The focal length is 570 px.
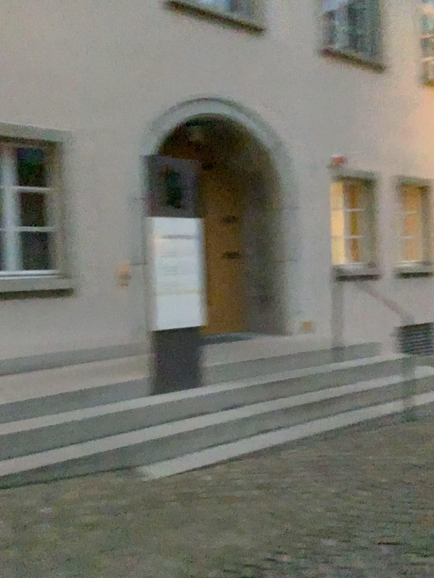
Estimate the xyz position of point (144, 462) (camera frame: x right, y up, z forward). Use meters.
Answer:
(-0.51, -1.21, 3.99)

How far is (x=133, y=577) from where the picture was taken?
256 centimetres

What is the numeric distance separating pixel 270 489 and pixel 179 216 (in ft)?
7.89

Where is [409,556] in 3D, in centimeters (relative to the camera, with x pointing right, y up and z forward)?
(96, -134, 284)

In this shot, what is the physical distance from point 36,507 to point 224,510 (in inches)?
41.4

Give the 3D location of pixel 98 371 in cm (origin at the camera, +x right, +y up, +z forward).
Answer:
(-96, -67, 468)

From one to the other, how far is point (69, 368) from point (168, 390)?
85 cm

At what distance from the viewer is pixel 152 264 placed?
4796 mm

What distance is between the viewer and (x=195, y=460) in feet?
13.5

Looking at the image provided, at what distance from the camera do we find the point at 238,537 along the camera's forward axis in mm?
2988

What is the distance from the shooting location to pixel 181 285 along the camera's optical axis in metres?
5.00

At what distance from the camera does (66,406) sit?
436 cm

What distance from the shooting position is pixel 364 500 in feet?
11.6

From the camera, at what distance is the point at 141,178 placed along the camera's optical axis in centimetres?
490

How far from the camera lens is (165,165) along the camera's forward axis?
492cm

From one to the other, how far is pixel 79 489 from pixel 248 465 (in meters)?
1.22
